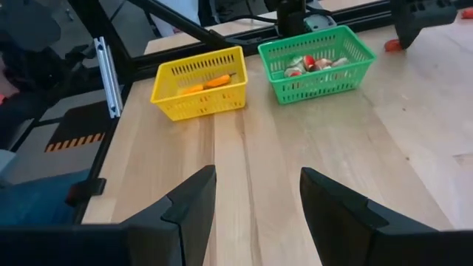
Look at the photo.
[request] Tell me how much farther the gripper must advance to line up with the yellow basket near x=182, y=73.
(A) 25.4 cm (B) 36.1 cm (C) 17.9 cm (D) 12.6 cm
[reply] (B) 36.1 cm
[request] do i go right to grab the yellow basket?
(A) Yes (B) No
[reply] (B) No
